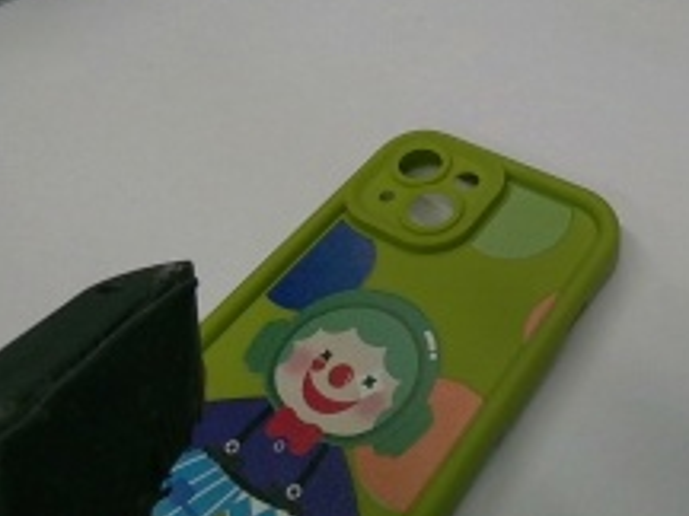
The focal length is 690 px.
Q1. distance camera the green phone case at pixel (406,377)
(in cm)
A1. approx. 15.6 centimeters

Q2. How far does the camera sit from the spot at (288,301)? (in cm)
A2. approx. 17.6 centimeters

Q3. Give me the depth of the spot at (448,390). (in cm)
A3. approx. 15.1 centimeters

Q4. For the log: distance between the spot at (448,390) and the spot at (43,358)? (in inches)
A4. approx. 3.8 inches

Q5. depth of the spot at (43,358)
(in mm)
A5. approx. 72 millimeters

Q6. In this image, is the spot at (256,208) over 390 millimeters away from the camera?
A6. no

